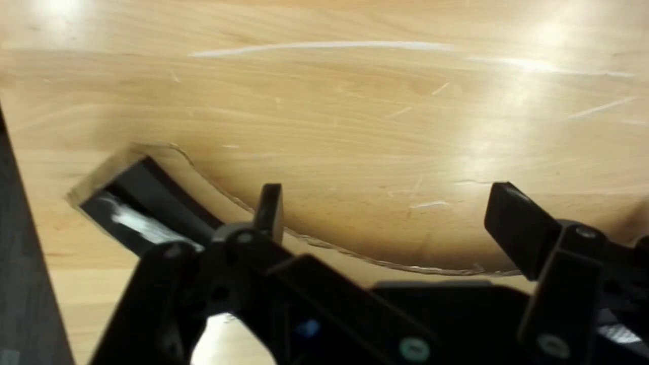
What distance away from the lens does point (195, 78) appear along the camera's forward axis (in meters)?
0.33

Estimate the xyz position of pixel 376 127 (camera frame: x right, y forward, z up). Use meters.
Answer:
(0.049, 0.360, 0.055)

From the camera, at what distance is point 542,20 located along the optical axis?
33.8 cm

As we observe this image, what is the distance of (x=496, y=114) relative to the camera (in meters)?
0.37

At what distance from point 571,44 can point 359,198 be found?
0.811 feet

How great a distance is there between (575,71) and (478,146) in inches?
4.42

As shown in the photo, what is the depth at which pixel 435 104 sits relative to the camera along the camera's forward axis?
0.36 metres

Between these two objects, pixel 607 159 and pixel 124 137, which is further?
pixel 607 159

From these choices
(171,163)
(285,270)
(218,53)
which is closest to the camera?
(285,270)

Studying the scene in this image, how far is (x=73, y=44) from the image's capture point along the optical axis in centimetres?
30.7

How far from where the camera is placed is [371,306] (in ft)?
0.25

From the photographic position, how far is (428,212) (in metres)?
0.40

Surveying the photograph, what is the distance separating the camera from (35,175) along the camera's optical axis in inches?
13.51

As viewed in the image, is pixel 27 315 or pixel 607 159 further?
pixel 27 315

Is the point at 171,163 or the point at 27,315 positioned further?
the point at 27,315

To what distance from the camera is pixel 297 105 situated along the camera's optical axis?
34.3cm

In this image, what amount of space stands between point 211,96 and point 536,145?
1.069ft

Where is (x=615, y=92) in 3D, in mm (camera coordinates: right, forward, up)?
(289, 372, 92)

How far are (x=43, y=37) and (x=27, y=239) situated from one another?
1.29m

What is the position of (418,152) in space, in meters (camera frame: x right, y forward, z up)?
(0.092, 0.373, 0.032)

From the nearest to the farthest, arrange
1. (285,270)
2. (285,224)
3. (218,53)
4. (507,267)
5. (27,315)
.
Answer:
1. (285,270)
2. (218,53)
3. (285,224)
4. (507,267)
5. (27,315)

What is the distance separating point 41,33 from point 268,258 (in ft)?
1.07

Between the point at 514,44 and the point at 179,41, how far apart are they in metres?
0.30
